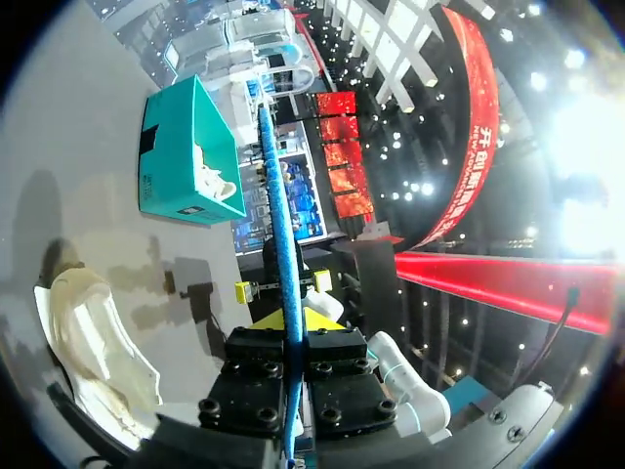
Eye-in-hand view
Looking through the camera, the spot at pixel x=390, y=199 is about 6158 mm away.
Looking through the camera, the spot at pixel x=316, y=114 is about 6108 mm away.
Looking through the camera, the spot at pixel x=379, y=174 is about 6459 mm away.
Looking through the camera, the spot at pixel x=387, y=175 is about 6073 mm away.
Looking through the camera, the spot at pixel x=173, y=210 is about 369 mm away.
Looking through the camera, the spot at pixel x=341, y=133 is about 6358 mm away.
